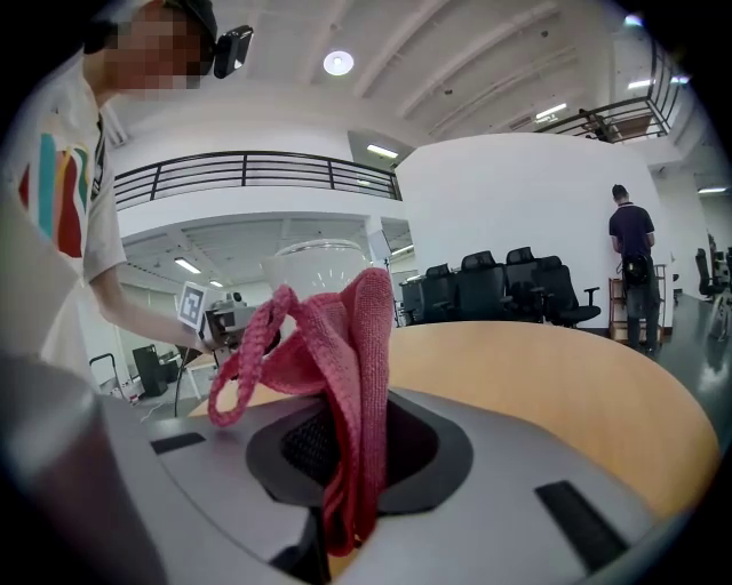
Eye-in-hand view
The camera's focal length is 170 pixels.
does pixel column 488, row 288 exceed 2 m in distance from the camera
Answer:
No.
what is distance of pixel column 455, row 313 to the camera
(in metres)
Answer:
1.729
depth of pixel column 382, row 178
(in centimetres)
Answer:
339.8
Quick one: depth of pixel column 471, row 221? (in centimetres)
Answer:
234.1
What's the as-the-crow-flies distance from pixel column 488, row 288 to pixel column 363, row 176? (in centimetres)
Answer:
330.6
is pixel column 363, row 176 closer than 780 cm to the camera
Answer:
Yes.
